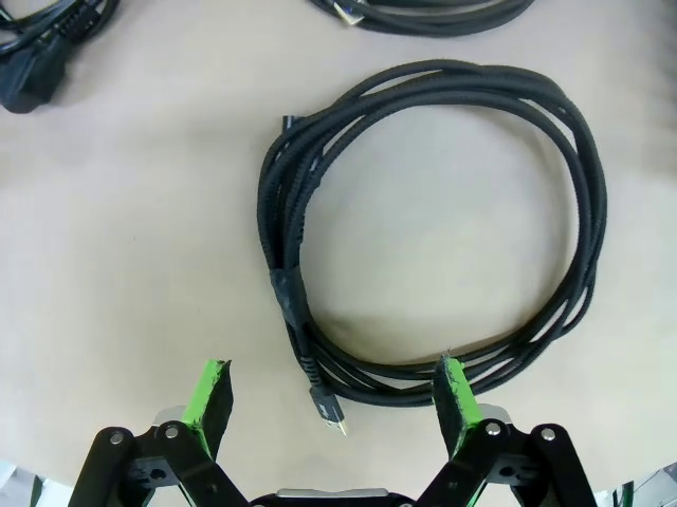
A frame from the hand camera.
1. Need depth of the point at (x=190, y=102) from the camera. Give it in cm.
15.4 cm
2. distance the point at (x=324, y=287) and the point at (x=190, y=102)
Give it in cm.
10.7 cm
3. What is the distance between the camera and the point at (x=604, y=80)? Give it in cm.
14.4 cm
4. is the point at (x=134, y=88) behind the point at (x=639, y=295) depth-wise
no
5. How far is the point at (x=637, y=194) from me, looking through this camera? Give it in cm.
16.4 cm
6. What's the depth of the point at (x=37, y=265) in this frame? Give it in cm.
18.3 cm
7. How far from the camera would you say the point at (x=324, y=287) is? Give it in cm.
18.4 cm
